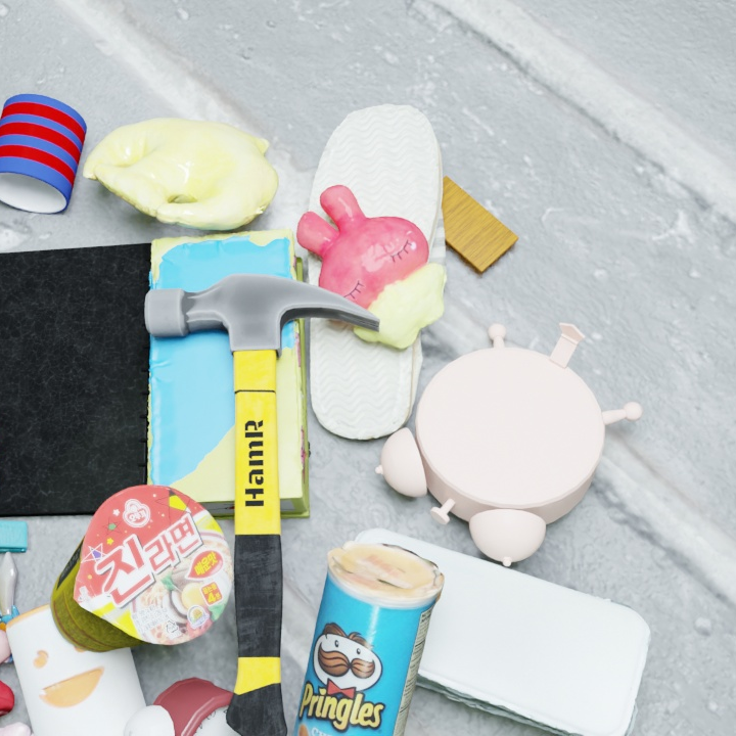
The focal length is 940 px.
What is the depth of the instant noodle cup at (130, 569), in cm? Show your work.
Edges: (54, 587), (232, 586)
Actual size ≈ 11.8 cm
Size in pixels = √((232 − 54)² + (587 − 586)²) = 178 px
Depth = focal length × actual size ÷ size in pixels = 940 × 11.8 ÷ 178 = 62.3 cm
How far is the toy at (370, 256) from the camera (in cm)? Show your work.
Edges: (322, 193), (422, 328)
Actual size ≈ 12.8 cm
Size in pixels = √((422 − 322)² + (328 − 193)²) = 168 px
Depth = focal length × actual size ÷ size in pixels = 940 × 12.8 ÷ 168 = 71.6 cm
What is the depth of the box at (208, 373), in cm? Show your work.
Edges: (228, 233), (228, 517)
Actual size ≈ 22.3 cm
Size in pixels = 517 − 233 = 284 px
Depth = focal length × actual size ÷ size in pixels = 940 × 22.3 ÷ 284 = 73.8 cm
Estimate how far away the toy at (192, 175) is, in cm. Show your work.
Edges: (88, 155), (276, 192)
Actual size ≈ 15.9 cm
Size in pixels = √((276 − 88)² + (192 − 155)²) = 192 px
Depth = focal length × actual size ÷ size in pixels = 940 × 15.9 ÷ 192 = 77.8 cm
